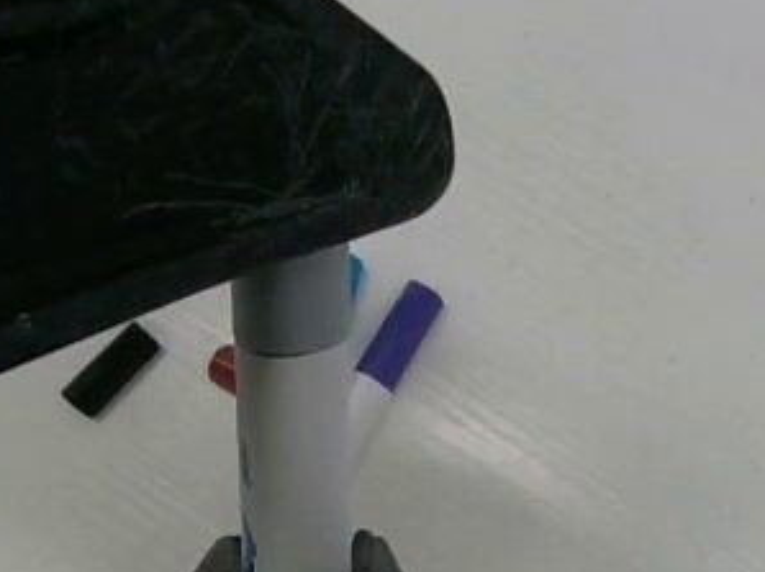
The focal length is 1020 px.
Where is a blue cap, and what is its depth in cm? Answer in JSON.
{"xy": [417, 309], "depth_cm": 27.8}
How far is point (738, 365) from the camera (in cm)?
26.5
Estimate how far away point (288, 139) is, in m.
0.088
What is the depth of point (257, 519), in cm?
11.1
